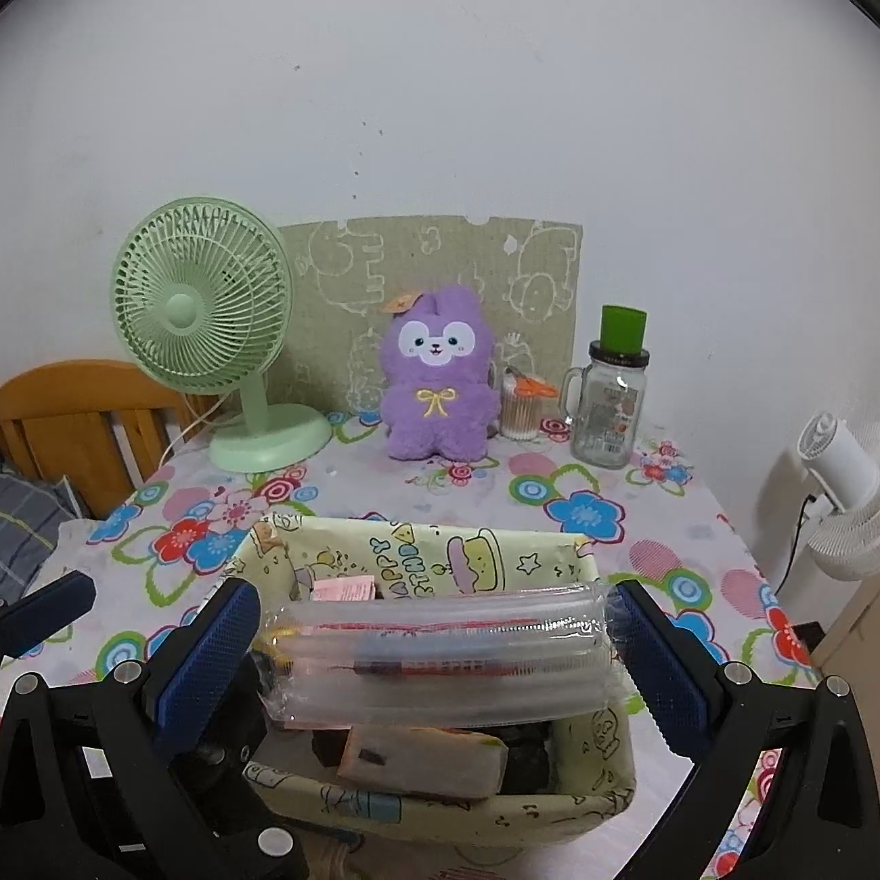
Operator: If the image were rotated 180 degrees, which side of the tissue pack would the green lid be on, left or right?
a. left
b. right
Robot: a
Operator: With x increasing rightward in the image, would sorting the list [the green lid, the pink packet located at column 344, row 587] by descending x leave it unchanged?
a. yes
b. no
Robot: a
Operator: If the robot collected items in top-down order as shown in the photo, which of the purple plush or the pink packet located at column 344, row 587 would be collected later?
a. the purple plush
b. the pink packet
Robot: b
